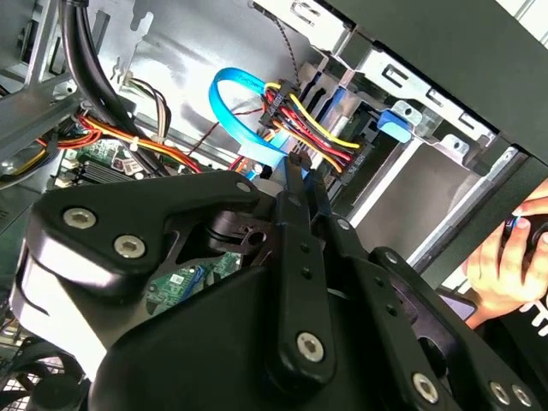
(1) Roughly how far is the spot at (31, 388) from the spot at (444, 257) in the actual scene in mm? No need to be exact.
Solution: 371mm
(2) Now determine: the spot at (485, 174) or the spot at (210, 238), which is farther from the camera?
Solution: the spot at (485, 174)
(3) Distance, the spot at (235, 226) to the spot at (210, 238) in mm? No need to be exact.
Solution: 9mm
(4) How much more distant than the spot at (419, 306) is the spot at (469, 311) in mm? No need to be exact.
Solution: 375mm
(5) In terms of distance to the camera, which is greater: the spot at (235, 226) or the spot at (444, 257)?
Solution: the spot at (444, 257)
